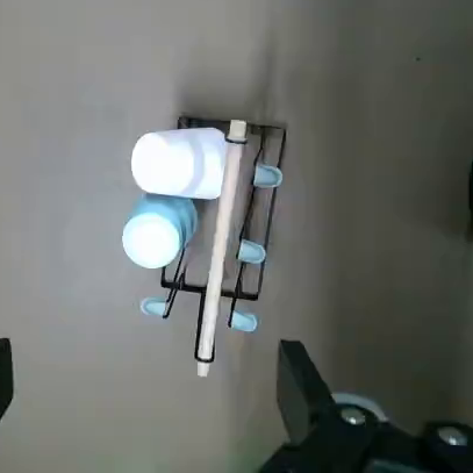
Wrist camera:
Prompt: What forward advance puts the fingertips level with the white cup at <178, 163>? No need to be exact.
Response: Roughly 11 inches.

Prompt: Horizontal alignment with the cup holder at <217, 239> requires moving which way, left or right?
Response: Right.

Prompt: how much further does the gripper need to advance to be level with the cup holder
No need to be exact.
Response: Roughly 10 inches.

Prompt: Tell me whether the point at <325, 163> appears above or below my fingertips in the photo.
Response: Above.

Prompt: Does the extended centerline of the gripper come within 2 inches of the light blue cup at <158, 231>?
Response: Yep.

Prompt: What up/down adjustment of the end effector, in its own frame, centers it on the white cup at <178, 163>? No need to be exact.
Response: 2 inches up.

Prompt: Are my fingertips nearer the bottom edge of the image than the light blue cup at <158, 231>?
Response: Yep.

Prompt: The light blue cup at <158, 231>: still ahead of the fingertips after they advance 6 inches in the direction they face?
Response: Yep.

